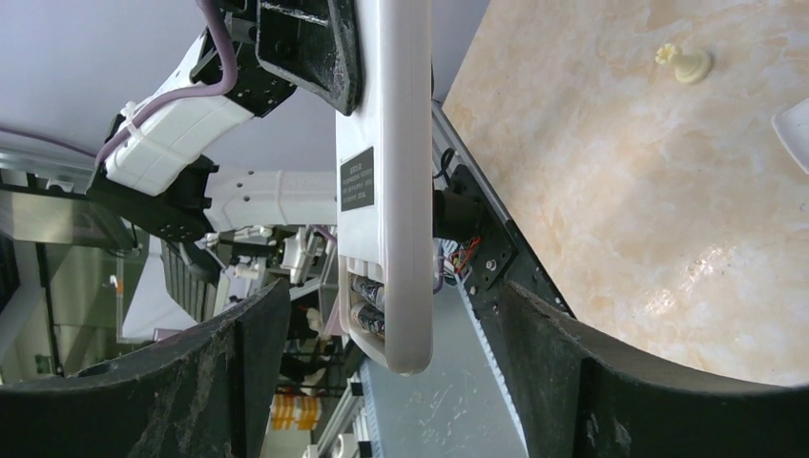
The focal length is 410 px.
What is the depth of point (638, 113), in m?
0.357
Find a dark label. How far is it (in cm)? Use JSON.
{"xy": [358, 169], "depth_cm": 13.2}
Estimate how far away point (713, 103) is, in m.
0.301
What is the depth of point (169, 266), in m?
0.908
